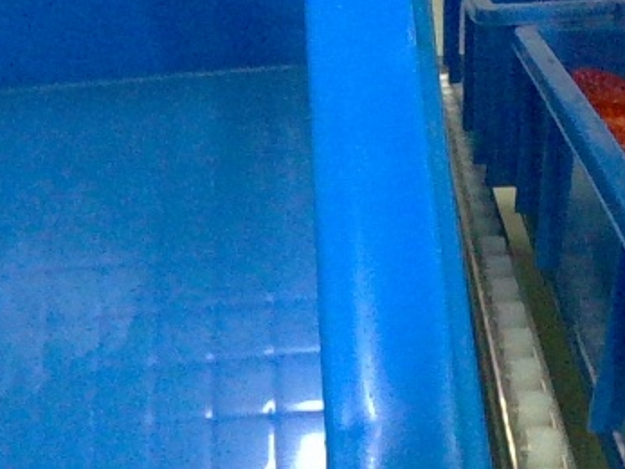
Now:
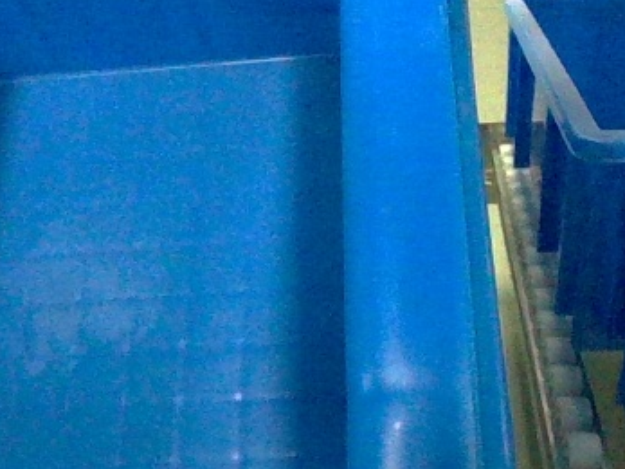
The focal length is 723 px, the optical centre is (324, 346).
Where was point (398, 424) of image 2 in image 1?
moved
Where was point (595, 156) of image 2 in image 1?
[490, 20]
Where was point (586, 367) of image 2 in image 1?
[497, 200]
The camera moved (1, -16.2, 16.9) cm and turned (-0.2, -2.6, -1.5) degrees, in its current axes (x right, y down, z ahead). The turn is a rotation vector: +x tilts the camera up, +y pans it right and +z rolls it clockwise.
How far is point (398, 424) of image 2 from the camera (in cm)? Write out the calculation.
Same point in image 1: it moved, so can't triangulate
Estimated depth ≈ 8.3 cm
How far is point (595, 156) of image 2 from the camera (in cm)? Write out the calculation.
Same point in image 1: (490, 20)
Lens distortion: small
Without the rotation = (490, 20) rotated by (0.2, 2.6, 1.5) degrees = (534, 18)
Parallax in y = 18 - 156 = -138 px
Pixels from centre = 18 - 346 = -328 px
Depth = (focal length · move down - pixels from centre · move ahead) / parallax = (723 · (-16.2) - (-328) · 16.9) / (-138) = (-11712.6 - (-5543.2)) / (-138) = -6169.4 / (-138) = 44.7 cm
